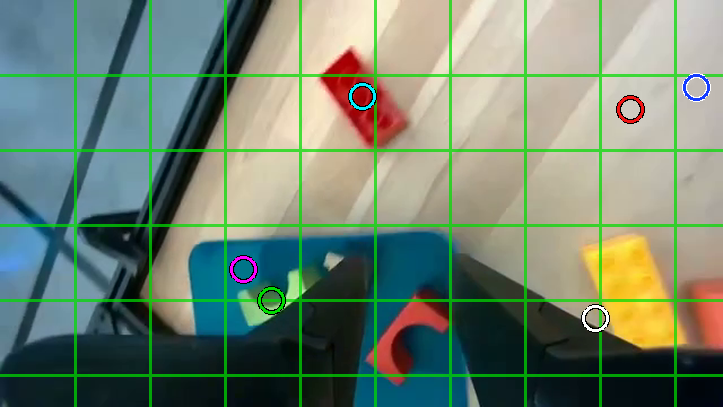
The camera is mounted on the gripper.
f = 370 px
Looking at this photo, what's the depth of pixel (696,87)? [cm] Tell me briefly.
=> About 21.0 centimetres from the camera.
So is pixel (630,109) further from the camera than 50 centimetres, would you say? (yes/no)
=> No.
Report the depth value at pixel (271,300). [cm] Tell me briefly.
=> Depth: 28.6 centimetres.
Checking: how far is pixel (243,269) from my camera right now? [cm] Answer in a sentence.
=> Its depth is about 29.7 centimetres.
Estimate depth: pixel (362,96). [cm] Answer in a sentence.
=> I'd estimate 25.7 centimetres.
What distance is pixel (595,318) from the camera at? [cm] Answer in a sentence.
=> It's 23.5 centimetres away.
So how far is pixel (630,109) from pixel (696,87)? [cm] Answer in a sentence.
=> I'd say 3.3 centimetres.
